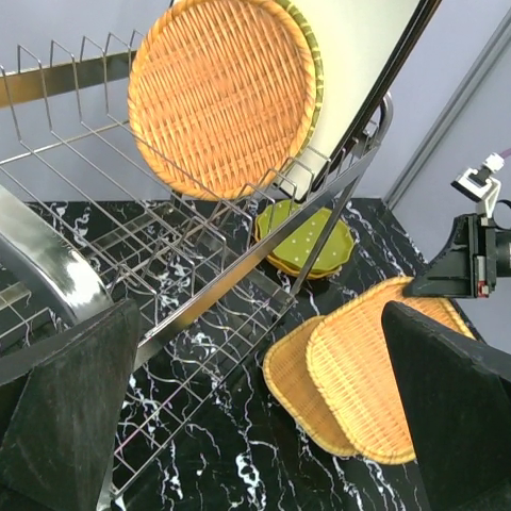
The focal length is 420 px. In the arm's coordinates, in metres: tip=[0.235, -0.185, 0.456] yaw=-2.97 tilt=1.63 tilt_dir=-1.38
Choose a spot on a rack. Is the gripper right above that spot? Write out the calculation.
Rack: at (4, 197)
Where the gripper would land: below the image
Error right in the image ≈ -0.115 m
Error up in the image ≈ 0.061 m
Image right, in the arm's axes = (cos(yaw), sin(yaw)) = (cos(-2.97), sin(-2.97)) = (-0.985, -0.171)
Image up, in the arm's axes = (-sin(yaw), cos(yaw)) = (0.171, -0.985)
Move = error right × image right + error up × image up = -0.115 × (-0.985, -0.171) + 0.061 × (0.171, -0.985) = (0.124, -0.040) m
Target = tip + move = (0.235, -0.185) + (0.124, -0.040) = (0.359, -0.225) m
Length of the move = √(0.124² + (-0.040)²) = 0.130 m
Lined up (within 0.02 m)? 0.130 ≥ 0.02, so no
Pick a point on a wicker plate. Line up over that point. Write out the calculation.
Wicker plate: at (224, 91)
Where the gripper would land: below the image
Error right in the image ≈ -0.025 m
Error up in the image ≈ 0.276 m
Image right, in the arm's axes = (cos(yaw), sin(yaw)) = (cos(-2.97), sin(-2.97)) = (-0.985, -0.171)
Image up, in the arm's axes = (-sin(yaw), cos(yaw)) = (0.171, -0.985)
Move = error right × image right + error up × image up = -0.025 × (-0.985, -0.171) + 0.276 × (0.171, -0.985) = (0.072, -0.268) m
Target = tip + move = (0.235, -0.185) + (0.072, -0.268) = (0.307, -0.453) m
Length of the move = √(0.072² + (-0.268)²) = 0.278 m
Lined up already (within 0.02 m)? 0.278 ≥ 0.02, so no
